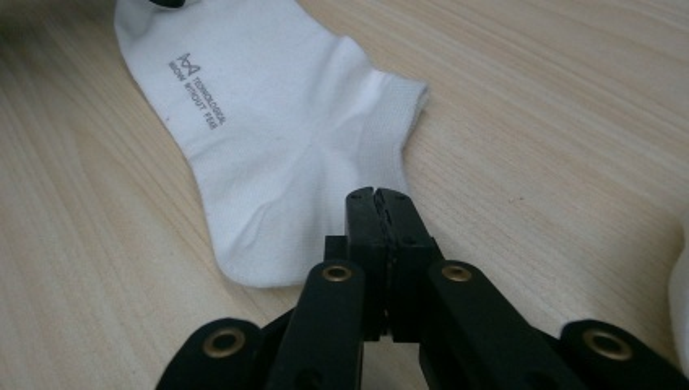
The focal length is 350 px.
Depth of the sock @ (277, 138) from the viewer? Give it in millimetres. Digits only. 119
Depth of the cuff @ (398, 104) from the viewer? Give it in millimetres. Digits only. 118
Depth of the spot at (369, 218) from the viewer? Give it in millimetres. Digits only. 83
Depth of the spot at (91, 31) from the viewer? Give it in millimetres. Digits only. 177
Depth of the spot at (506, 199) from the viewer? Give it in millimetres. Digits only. 118
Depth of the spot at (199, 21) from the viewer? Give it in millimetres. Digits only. 162
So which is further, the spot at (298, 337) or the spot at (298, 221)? spot at (298, 221)
